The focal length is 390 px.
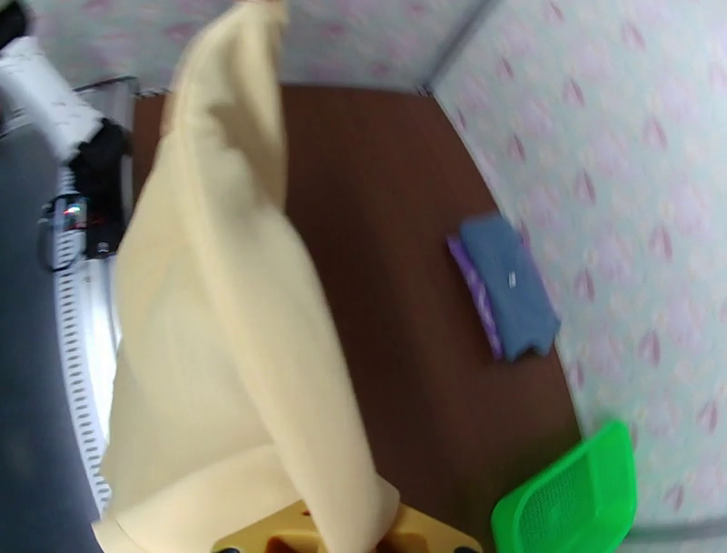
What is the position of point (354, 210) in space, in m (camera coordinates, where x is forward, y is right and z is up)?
(0.602, -0.002, 0.144)

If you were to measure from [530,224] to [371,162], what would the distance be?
0.376 metres

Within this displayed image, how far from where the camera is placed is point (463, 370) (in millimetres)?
581

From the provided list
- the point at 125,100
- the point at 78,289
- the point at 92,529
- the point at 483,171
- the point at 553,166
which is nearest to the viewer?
the point at 92,529

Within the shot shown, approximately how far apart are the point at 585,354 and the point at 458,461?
37.2cm

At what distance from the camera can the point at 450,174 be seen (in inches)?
28.17

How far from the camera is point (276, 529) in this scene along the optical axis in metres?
0.066

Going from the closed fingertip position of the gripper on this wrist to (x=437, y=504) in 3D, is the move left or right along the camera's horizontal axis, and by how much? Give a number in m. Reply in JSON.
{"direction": "right", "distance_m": 0.118}

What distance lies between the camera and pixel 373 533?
66mm

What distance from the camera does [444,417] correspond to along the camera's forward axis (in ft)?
1.788

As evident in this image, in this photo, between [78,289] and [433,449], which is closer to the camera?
[78,289]

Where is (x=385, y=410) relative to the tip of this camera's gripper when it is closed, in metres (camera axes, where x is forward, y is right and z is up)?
(0.426, 0.039, -0.102)

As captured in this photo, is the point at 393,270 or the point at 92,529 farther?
the point at 393,270

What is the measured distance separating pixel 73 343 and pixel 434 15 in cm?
91.9

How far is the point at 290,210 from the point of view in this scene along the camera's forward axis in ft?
1.835

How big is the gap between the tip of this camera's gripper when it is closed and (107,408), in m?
0.429

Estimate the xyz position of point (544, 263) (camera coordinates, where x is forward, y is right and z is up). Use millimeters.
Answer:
(741, 402, 81)

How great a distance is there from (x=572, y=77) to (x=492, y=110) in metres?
0.242

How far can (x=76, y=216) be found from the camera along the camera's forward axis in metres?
0.421

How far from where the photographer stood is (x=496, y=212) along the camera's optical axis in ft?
2.401

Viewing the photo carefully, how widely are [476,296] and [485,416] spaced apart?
20.0 cm

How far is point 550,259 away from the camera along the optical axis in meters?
0.725

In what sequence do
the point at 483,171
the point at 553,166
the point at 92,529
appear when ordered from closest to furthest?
1. the point at 92,529
2. the point at 553,166
3. the point at 483,171

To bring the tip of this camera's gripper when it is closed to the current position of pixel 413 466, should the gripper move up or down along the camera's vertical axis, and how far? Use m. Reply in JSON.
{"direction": "down", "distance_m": 0.184}

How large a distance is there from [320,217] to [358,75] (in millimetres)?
407

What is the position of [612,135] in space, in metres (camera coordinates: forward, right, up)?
(0.524, 0.471, 0.306)

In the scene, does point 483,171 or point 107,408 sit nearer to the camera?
point 107,408
